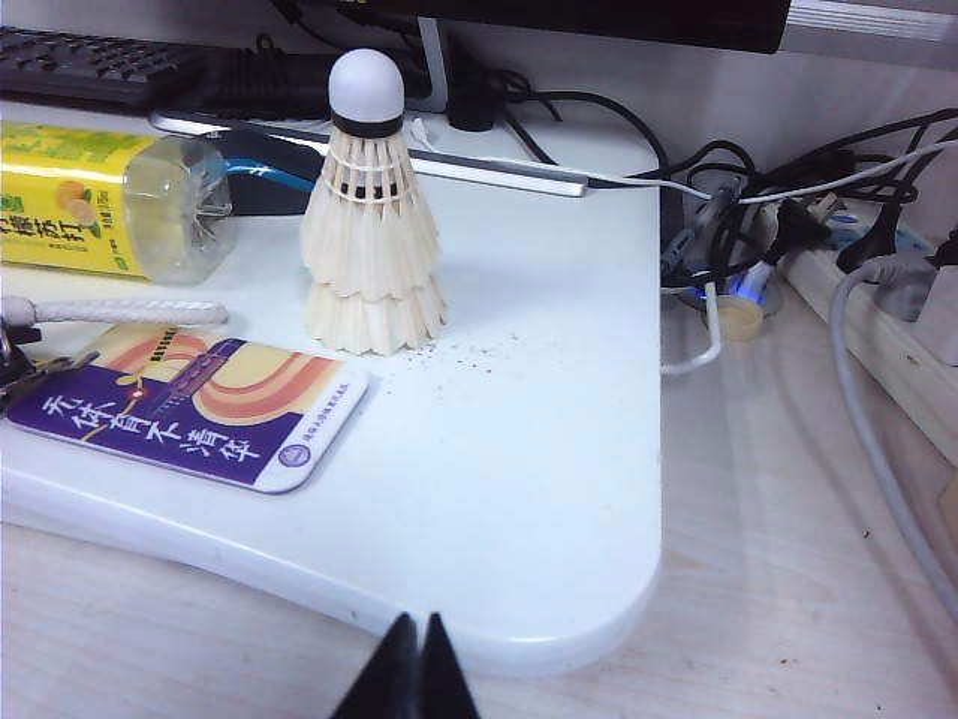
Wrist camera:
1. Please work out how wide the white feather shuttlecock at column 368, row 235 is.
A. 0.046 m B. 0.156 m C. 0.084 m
A
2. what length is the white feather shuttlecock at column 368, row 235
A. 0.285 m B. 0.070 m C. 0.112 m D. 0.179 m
C
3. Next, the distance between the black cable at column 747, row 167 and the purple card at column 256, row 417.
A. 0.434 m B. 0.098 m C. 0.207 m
A
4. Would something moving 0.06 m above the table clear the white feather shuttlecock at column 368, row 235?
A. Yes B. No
B
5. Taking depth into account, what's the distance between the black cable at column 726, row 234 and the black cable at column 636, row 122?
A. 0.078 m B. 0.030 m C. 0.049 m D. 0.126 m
D
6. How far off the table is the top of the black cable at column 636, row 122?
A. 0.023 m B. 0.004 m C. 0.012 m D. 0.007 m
A
